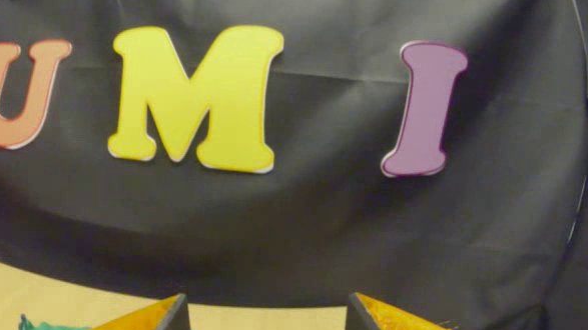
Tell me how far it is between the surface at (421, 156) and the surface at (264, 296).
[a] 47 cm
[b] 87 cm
a
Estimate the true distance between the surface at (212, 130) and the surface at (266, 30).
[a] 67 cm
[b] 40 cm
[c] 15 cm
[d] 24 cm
d
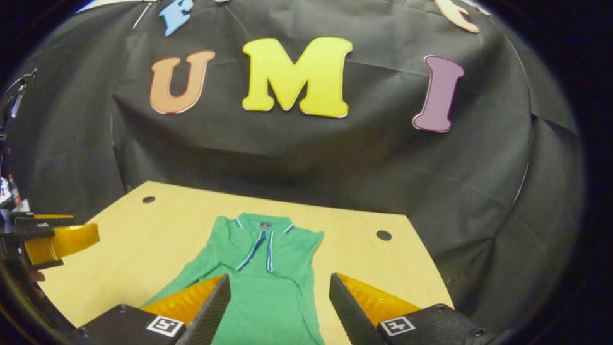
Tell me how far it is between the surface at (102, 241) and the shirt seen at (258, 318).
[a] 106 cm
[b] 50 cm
b
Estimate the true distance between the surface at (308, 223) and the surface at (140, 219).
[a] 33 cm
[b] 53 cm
b
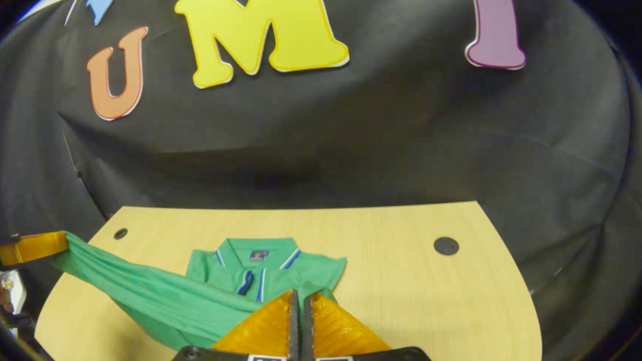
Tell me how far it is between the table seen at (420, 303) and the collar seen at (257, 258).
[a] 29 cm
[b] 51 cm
a
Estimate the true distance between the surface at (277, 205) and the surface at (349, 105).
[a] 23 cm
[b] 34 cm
b
